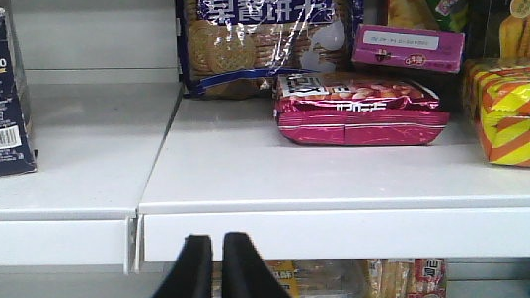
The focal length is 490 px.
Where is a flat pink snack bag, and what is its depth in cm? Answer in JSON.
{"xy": [357, 109], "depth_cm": 36.2}
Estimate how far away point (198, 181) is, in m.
0.333
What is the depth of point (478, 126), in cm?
34.2
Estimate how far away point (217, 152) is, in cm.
38.6
